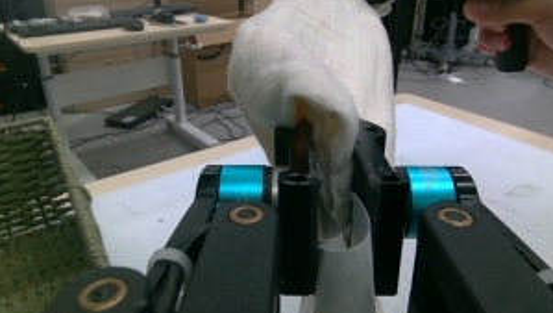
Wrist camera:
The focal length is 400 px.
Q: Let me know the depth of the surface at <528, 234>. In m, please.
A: 0.41 m
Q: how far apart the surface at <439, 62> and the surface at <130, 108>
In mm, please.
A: 2605 mm
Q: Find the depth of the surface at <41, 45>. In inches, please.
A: 51 in
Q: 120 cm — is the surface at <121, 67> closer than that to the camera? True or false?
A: false
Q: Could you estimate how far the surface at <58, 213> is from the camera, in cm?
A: 42 cm
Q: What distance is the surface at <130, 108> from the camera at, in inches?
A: 97 in
